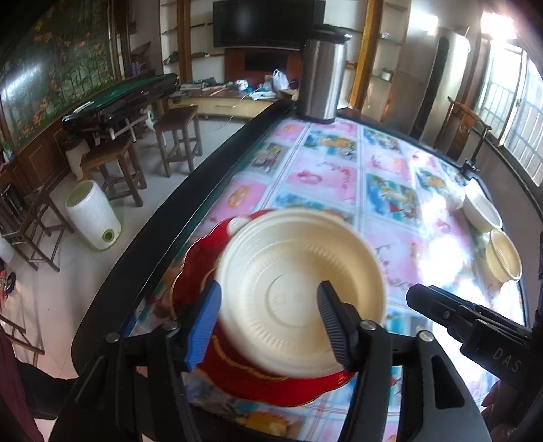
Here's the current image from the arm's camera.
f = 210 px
**So how far away from us is the surface at (183, 208) in this picture (centimeters)? Answer in a sentence.**
Measured from the camera, the surface at (183, 208) is 29.8 cm away.

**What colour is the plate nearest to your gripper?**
Red

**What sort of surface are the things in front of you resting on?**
They are on a table with a colourful, floral patchwork-style covering and a dark edge.

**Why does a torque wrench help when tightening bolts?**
It lets you tighten a bolt to a set torque, so it is neither too loose nor too tight.

**Could you check if the tall steel flask at (322, 81) is closer to the camera than 20 cm?**
no

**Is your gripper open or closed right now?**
Your gripper is open, with its two fingers spread apart.

**Report the depth value at the cream disposable bowl at (299, 282). [centimeters] Answer in a sentence.**
The camera sees the cream disposable bowl at (299, 282) at a depth of 18.0 cm.

